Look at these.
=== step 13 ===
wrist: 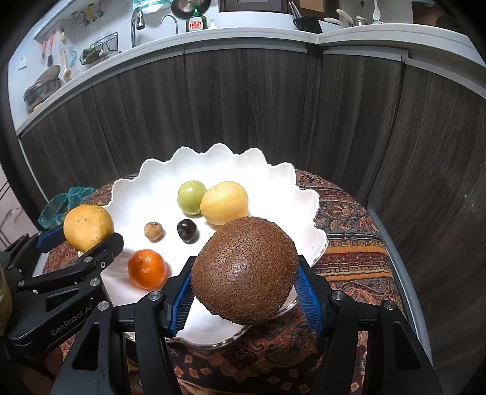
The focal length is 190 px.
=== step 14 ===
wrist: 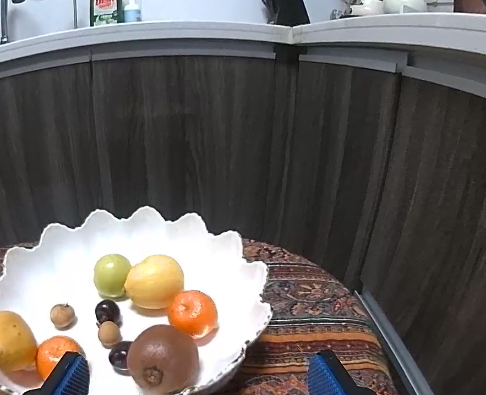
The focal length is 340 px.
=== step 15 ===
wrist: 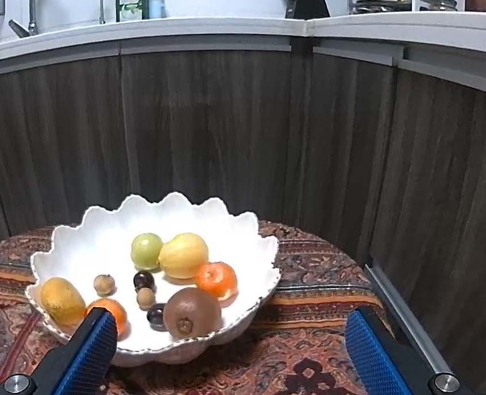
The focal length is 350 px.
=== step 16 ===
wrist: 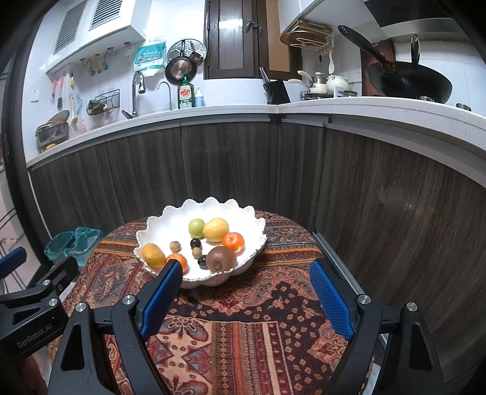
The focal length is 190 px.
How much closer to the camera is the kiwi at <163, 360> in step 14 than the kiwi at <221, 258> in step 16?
10.0 cm
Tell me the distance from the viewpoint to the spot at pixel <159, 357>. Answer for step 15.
around 26.9 cm
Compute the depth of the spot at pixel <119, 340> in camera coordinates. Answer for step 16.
around 4.1 cm
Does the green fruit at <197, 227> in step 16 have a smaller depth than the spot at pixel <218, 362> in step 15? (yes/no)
no
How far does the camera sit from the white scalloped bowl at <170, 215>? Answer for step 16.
around 46.6 cm
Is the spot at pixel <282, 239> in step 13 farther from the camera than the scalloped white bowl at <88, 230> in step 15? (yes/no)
no
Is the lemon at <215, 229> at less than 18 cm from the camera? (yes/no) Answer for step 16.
no
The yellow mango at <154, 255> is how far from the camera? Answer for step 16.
around 31.1 cm
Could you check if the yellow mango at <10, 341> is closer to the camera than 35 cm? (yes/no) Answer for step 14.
yes
